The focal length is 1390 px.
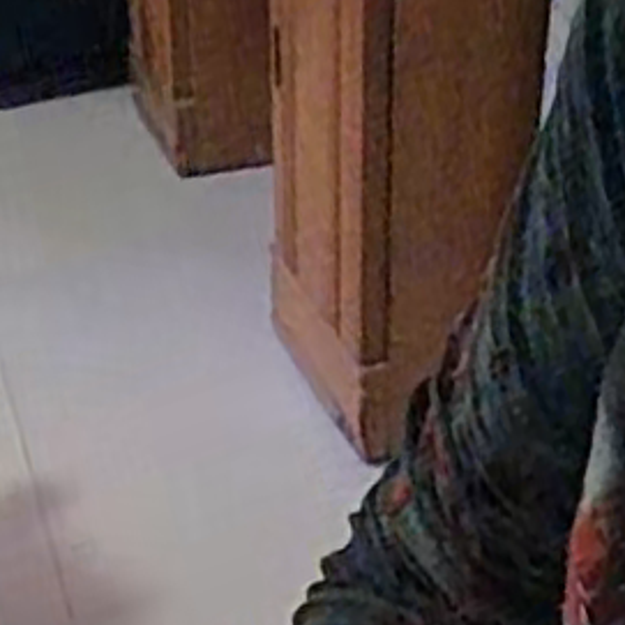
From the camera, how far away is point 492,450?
32.1 centimetres

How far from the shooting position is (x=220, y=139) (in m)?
1.984

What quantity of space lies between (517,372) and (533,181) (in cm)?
4.3

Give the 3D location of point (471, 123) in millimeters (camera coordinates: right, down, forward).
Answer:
(147, -175, 1277)

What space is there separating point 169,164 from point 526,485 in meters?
1.706

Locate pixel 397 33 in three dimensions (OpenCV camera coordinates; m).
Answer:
(0.074, -0.241, 1.191)

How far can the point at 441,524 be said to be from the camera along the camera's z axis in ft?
1.114

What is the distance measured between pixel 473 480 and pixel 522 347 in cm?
3.9

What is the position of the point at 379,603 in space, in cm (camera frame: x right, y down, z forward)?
(1.7, 7.2, 35.3)

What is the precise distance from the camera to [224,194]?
2017mm

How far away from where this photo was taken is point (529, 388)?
0.303 m

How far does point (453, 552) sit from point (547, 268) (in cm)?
7.9

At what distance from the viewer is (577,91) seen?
28.6 cm

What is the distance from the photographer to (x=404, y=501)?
1.149 ft

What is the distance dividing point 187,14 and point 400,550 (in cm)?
157.3

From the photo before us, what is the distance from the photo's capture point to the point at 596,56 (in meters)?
0.279

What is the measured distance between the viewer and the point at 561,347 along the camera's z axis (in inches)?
11.53

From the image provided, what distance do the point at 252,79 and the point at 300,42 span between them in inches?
23.72
